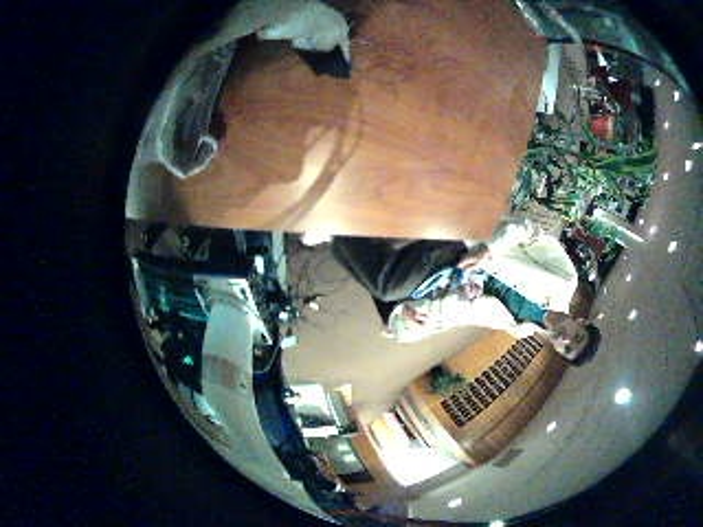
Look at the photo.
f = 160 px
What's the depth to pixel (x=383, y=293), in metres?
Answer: about 0.528 m
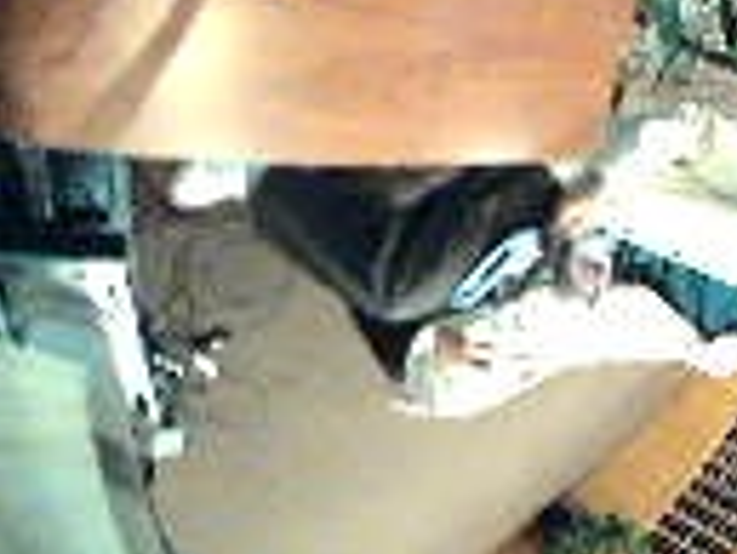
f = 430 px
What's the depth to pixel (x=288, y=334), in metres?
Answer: about 1.479 m
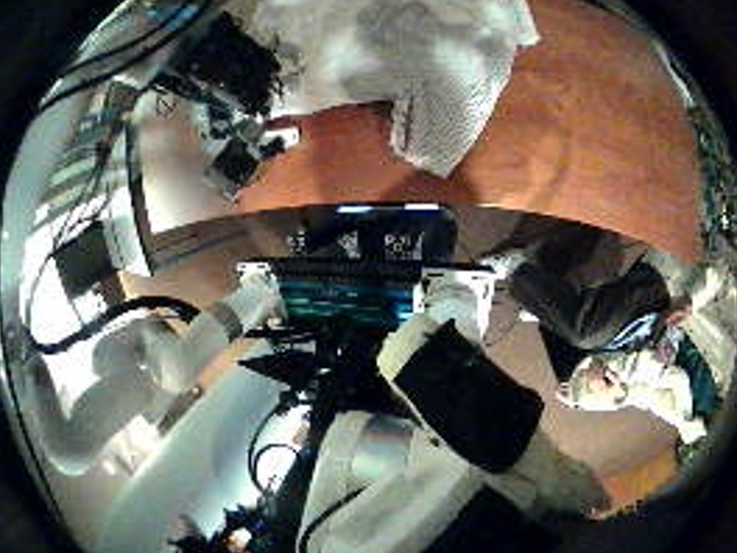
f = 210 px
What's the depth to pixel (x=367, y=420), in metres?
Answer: about 0.169 m
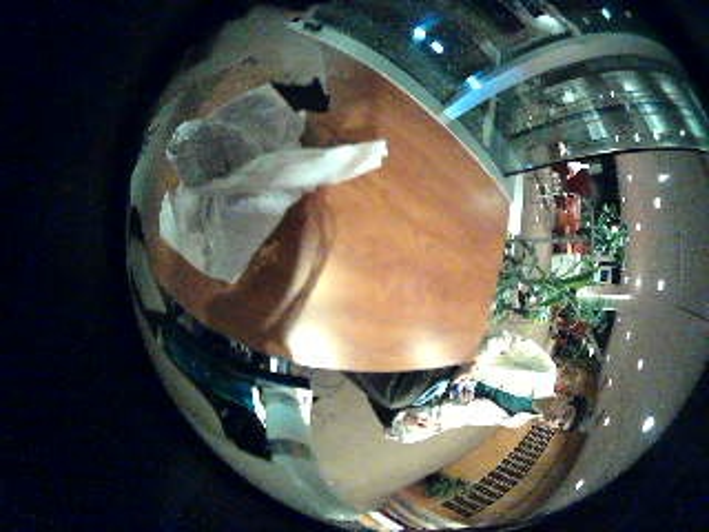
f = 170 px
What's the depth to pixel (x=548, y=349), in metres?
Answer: about 3.812 m
